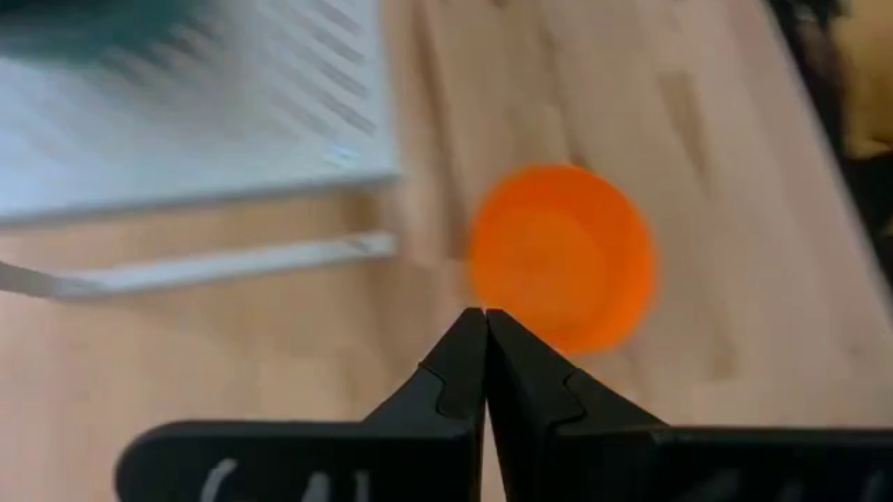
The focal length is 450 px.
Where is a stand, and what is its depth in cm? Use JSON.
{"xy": [561, 258], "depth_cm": 32.2}
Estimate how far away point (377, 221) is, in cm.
32.1
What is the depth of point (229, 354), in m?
0.286
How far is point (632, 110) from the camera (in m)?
0.370
